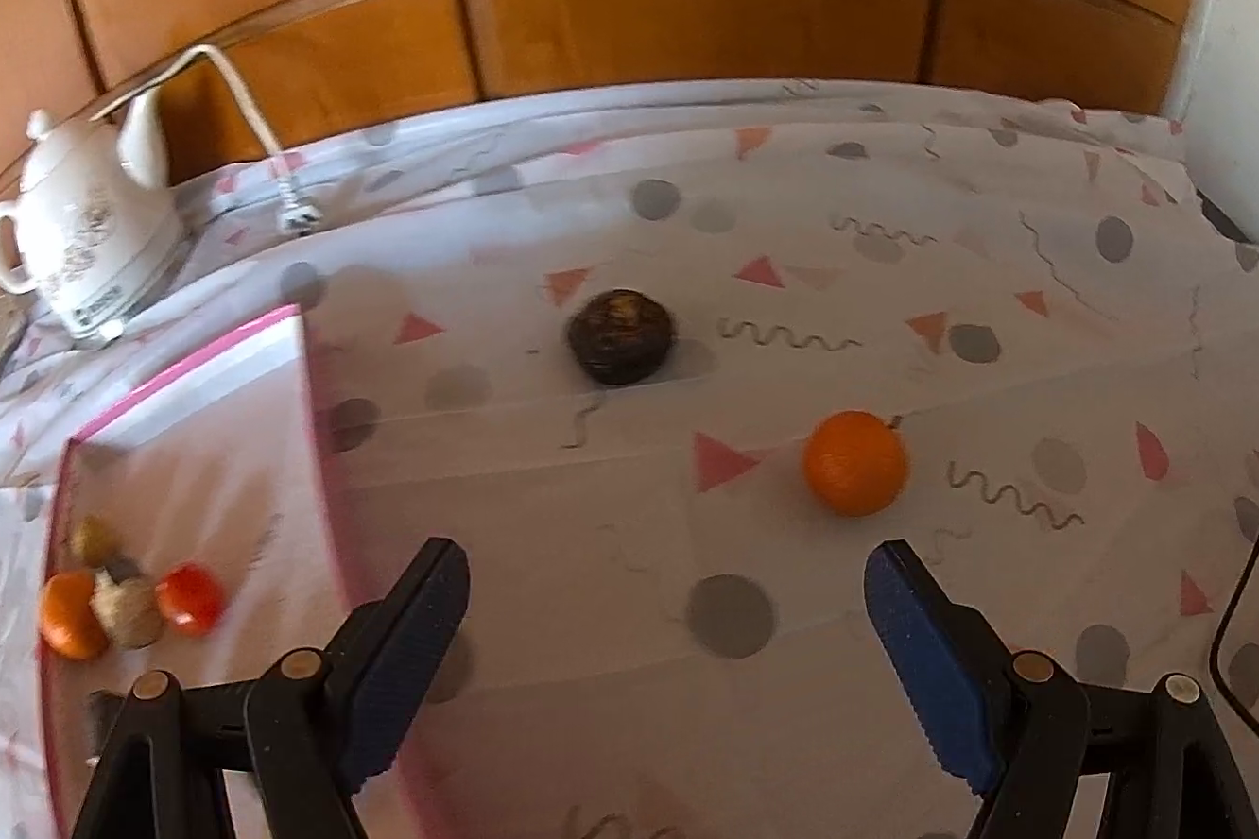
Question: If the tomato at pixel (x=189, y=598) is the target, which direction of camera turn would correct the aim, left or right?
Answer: left

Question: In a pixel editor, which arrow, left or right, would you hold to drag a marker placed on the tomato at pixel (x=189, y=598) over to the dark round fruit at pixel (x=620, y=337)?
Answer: right

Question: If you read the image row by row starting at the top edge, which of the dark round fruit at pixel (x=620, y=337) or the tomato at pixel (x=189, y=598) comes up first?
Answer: the dark round fruit

